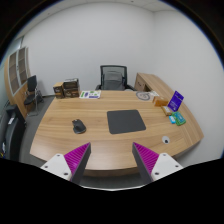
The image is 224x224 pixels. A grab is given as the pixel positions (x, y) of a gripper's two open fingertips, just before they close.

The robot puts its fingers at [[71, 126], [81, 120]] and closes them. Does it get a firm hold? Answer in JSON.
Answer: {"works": true}

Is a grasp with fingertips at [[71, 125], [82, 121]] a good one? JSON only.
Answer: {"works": true}

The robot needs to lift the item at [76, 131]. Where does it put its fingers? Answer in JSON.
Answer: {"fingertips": [[73, 127], [84, 123]]}

